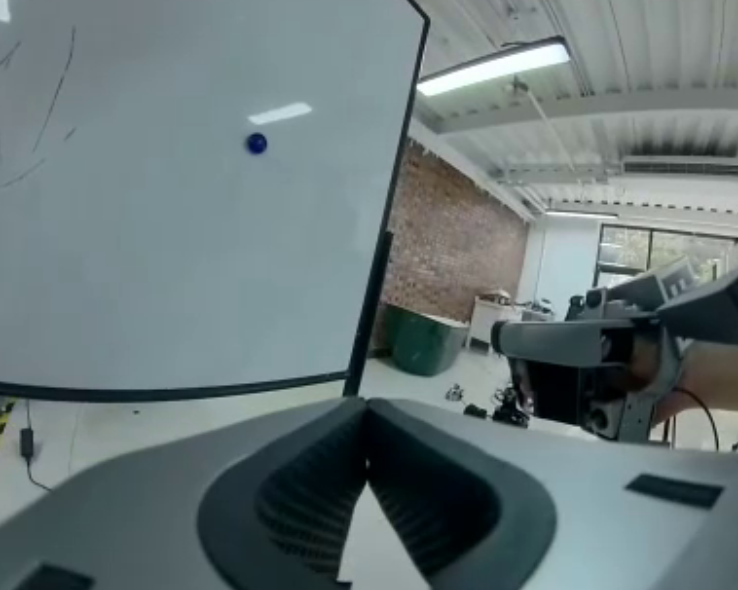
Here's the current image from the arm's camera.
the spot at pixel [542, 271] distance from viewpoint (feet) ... 17.3
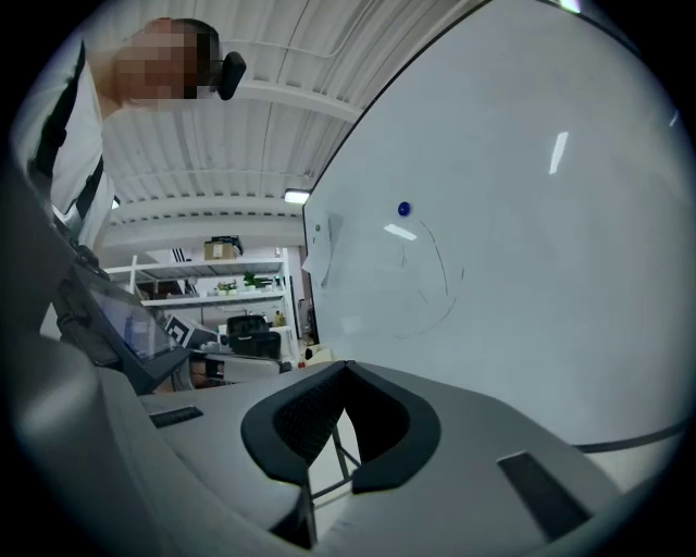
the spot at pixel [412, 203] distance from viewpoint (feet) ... 1.1
